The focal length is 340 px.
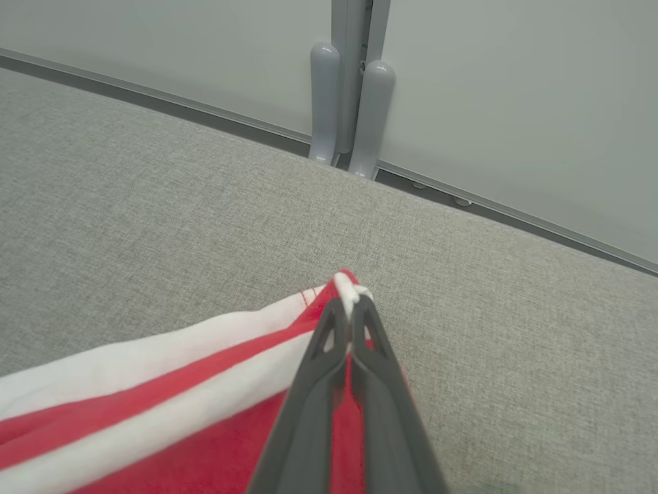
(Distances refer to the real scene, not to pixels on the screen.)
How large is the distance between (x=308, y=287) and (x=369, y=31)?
1.189 feet

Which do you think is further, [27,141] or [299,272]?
[27,141]

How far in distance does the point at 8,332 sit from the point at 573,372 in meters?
0.243

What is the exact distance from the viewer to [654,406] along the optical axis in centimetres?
13.8

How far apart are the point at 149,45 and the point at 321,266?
53.3 centimetres

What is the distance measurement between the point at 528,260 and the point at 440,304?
59 millimetres

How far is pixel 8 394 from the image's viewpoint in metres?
0.115

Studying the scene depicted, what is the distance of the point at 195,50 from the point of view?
49.1 cm

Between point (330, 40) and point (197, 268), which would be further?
point (330, 40)

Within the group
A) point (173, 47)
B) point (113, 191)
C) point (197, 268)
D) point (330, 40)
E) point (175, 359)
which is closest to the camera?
point (175, 359)

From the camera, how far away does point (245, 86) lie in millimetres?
513

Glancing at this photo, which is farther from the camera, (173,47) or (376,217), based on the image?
(173,47)

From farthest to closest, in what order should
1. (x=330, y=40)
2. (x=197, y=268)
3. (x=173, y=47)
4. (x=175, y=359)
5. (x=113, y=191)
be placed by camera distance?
(x=173, y=47) > (x=330, y=40) > (x=113, y=191) > (x=197, y=268) > (x=175, y=359)

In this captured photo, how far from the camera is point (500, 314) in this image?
15.6cm

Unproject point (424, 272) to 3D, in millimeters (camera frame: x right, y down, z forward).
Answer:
(47, 12, 165)

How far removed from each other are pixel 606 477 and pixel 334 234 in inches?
6.18

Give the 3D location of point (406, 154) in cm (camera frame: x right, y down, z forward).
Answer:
(11.2, -13.4, 50.1)

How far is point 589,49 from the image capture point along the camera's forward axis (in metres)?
0.308

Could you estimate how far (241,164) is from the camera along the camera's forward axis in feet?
0.646

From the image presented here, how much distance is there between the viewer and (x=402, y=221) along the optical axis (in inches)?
7.16

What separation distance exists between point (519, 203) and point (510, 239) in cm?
36.4

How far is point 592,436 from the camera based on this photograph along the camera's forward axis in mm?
130

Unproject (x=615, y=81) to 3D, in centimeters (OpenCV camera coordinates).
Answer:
(27.8, -16.1, 32.0)
